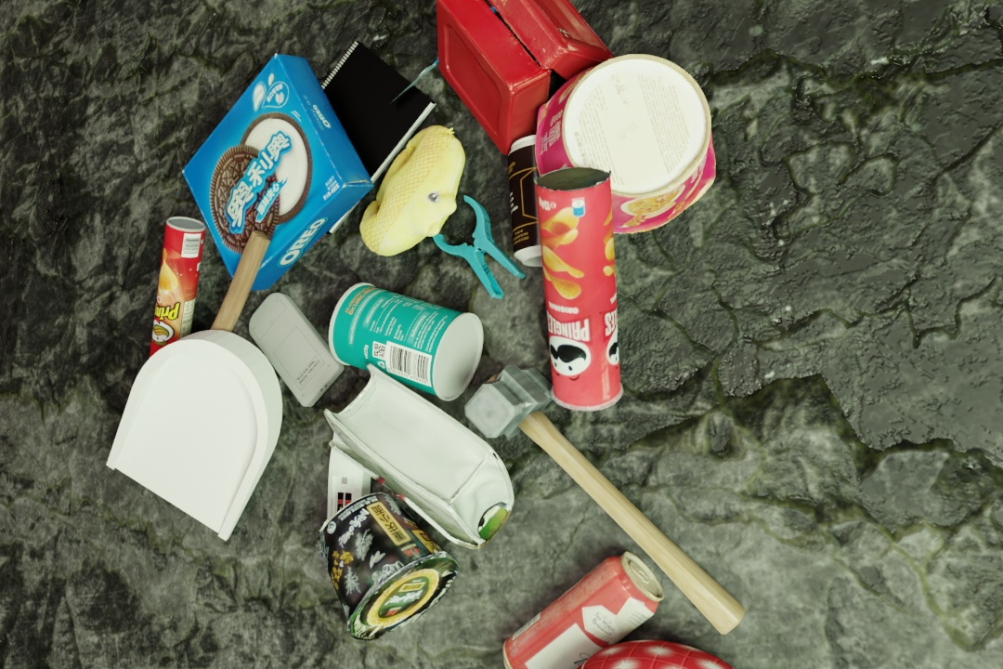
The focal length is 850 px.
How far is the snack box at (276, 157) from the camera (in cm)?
106.8
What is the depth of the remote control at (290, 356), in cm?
109.5
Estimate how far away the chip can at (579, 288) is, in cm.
81.7
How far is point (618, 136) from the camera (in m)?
0.791
